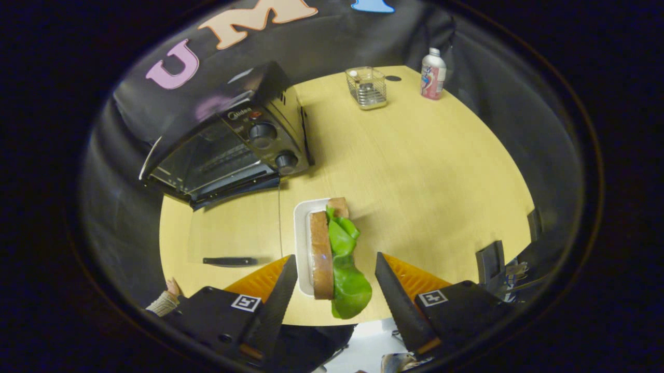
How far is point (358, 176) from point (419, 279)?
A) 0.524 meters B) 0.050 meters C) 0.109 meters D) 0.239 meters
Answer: D
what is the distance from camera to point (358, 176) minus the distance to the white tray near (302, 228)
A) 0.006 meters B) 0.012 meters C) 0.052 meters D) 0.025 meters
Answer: C
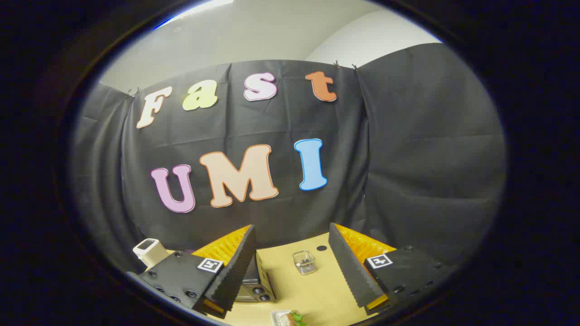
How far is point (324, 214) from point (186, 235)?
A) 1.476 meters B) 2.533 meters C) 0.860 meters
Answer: C
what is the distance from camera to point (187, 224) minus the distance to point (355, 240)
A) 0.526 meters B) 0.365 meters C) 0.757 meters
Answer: A
